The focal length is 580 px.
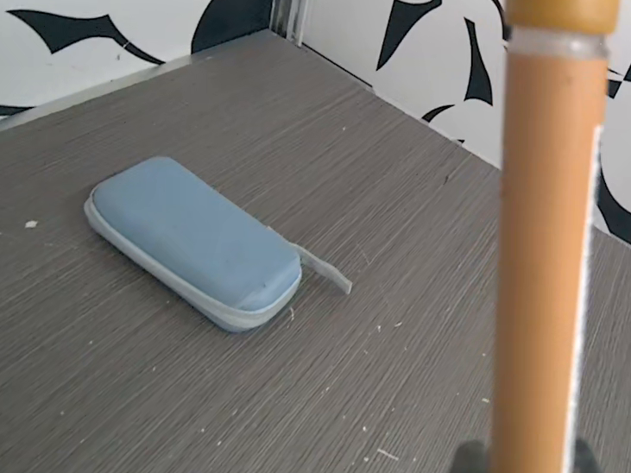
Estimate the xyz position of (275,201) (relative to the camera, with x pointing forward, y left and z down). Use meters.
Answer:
(0.617, 0.032, -0.035)

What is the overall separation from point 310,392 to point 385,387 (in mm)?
57

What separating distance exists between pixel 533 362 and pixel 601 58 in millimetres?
34

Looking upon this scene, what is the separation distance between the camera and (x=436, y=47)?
76.0 cm

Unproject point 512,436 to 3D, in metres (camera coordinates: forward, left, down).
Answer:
(0.071, -0.024, 0.023)

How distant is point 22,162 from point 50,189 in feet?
0.129

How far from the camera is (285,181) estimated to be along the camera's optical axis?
0.637 meters

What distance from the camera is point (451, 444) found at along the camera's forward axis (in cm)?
46.3

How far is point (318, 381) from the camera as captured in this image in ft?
1.602

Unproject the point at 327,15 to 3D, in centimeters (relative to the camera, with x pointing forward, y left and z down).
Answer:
(85.0, -1.8, -30.0)

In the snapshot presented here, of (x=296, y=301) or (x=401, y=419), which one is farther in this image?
(x=296, y=301)

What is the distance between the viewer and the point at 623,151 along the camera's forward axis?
65.7 centimetres

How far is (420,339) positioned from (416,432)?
0.263 feet

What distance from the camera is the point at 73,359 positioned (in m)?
0.485

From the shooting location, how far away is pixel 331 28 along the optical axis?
0.858m

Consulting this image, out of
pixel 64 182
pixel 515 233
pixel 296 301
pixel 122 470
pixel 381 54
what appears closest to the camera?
pixel 515 233

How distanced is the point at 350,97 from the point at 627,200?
1.272ft

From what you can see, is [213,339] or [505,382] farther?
[213,339]

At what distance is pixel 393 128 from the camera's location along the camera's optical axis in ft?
2.414

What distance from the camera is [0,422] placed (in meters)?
0.453

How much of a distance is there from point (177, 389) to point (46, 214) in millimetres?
192

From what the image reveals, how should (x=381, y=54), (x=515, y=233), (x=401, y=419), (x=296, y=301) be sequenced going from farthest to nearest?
1. (x=381, y=54)
2. (x=296, y=301)
3. (x=401, y=419)
4. (x=515, y=233)

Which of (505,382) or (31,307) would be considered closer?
(505,382)
